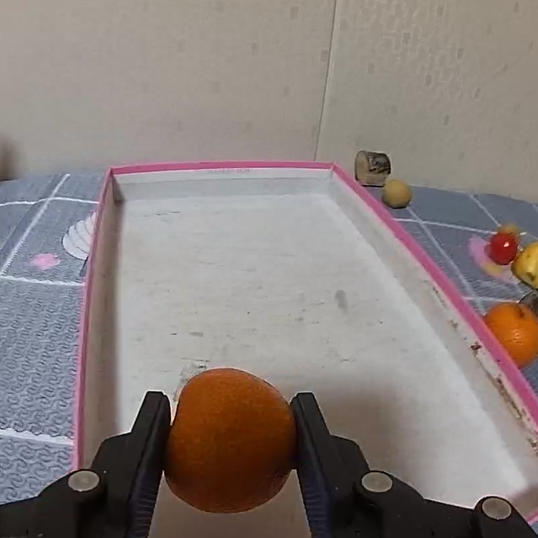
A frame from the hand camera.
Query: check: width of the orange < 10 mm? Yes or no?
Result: no
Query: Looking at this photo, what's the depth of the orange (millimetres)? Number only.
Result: 93
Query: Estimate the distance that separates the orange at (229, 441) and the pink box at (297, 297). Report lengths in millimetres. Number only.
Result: 150
